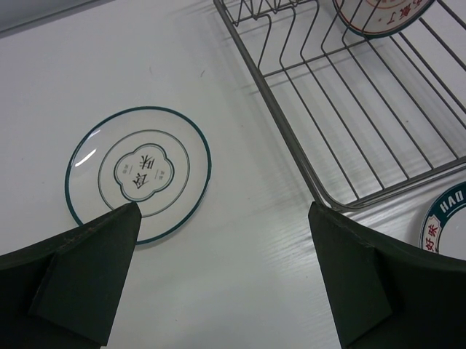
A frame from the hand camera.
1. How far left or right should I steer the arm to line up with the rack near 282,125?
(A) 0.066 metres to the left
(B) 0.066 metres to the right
B
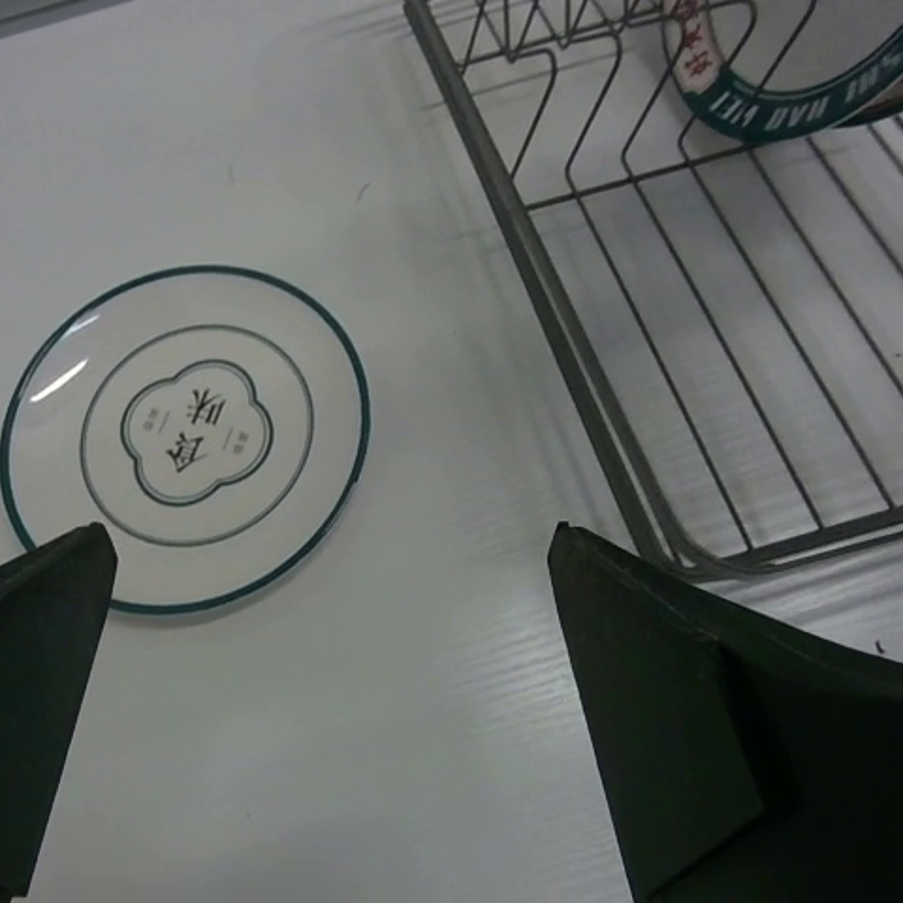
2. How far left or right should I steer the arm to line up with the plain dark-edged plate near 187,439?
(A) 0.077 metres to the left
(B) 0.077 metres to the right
A
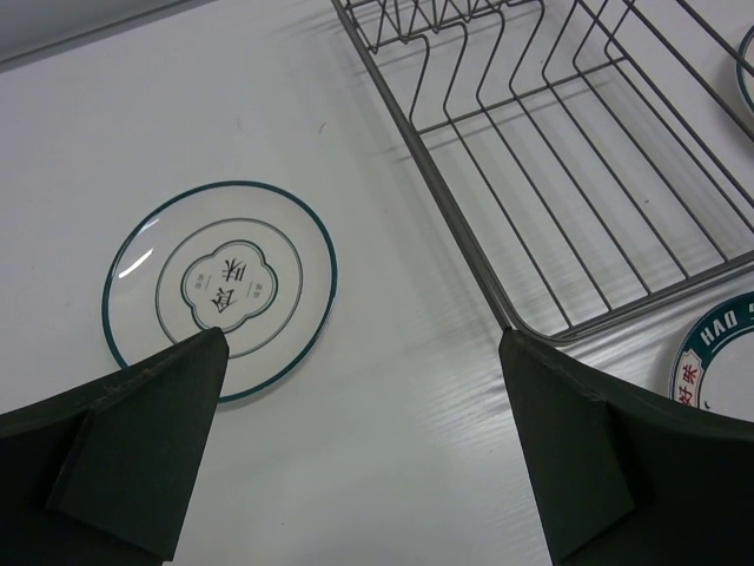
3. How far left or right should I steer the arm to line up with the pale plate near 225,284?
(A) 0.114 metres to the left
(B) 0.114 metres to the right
A
